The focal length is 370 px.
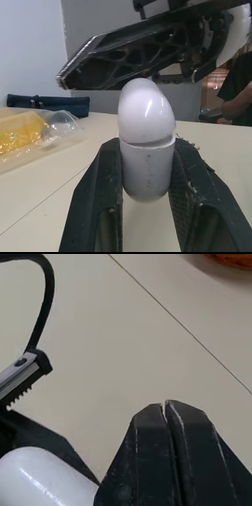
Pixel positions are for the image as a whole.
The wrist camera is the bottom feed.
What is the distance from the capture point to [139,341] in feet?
1.289

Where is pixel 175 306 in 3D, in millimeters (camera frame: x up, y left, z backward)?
(87, -58, -429)

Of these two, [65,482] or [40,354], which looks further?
[40,354]

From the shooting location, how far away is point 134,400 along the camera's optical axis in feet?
1.106

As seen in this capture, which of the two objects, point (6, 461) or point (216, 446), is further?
point (6, 461)

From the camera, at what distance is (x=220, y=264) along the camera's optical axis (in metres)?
0.476

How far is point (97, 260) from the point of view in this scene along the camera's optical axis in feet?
1.733

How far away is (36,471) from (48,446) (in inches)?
1.65

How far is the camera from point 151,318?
0.418 meters

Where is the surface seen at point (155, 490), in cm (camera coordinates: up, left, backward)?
(-1.9, -0.5, -6.2)

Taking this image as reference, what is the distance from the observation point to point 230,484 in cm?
6.5

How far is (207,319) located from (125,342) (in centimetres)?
9.6

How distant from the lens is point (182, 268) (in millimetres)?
483

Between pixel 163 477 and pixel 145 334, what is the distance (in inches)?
13.51

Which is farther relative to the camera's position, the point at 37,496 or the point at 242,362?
the point at 242,362

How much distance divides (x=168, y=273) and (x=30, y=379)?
355 mm

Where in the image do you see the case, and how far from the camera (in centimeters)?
[42,493], 9.6 centimeters

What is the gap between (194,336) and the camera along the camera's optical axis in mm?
389
